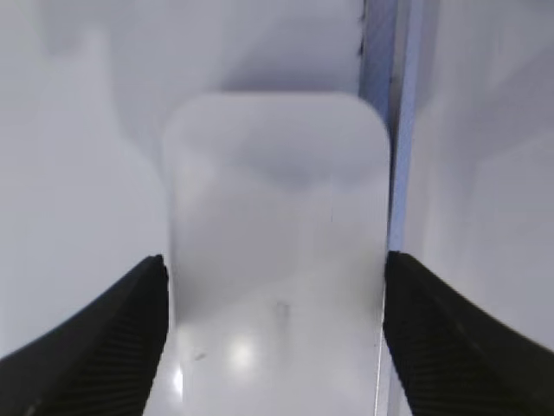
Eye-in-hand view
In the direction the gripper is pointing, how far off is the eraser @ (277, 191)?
0.008 metres ahead.

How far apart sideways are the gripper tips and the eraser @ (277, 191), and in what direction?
Looks like 0.001 metres to the right.

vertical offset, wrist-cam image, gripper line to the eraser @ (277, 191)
Target offset 0.025 metres up.

